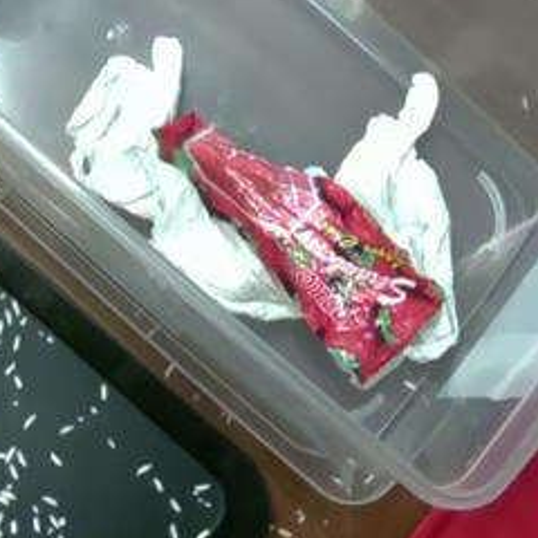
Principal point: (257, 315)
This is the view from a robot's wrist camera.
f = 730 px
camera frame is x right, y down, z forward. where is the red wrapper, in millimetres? (23, -29, 299)
